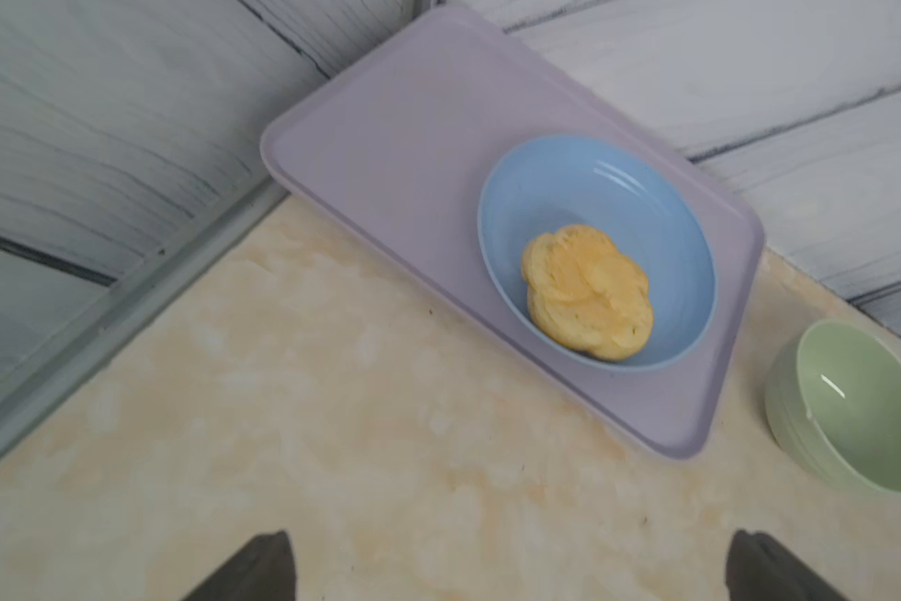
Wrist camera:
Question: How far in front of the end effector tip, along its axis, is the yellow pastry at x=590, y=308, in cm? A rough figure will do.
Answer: The yellow pastry at x=590, y=308 is 20 cm ahead.

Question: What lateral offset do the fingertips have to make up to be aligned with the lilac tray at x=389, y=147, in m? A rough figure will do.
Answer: Looks like 0.08 m to the left.

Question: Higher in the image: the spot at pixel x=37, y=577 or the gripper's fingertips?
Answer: In the image, the gripper's fingertips appear higher than the spot at pixel x=37, y=577.

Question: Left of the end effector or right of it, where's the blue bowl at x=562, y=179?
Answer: Hmm, right.

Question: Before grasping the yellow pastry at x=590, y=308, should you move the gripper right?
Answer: yes

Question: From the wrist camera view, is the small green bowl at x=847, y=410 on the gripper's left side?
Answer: no

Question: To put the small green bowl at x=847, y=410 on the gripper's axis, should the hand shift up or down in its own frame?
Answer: Move the gripper down.

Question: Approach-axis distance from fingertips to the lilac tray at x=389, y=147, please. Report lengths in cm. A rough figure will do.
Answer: It's 31 cm.

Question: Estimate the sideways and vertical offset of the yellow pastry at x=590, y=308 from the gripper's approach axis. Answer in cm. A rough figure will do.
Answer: Go 6 cm to the right and 7 cm down.

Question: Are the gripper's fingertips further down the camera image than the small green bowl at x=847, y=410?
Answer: Yes.

